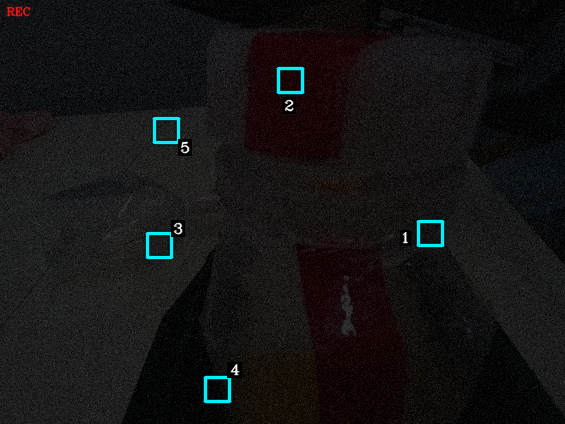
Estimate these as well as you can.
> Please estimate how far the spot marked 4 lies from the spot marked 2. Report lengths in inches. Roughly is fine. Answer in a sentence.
A straight line from the spot marked 4 to the spot marked 2 would be 2 in long.
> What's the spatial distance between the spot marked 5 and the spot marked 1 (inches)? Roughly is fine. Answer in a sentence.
A straight line from the spot marked 5 to the spot marked 1 would be 20 in long.
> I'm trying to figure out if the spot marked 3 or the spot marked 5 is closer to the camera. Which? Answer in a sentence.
Of the two, the spot marked 3 and the spot marked 5, the one nearest the camera is the spot marked 3.
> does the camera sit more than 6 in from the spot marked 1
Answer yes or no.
no
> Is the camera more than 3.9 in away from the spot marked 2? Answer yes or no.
no
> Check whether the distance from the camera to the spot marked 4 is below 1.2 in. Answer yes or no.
no
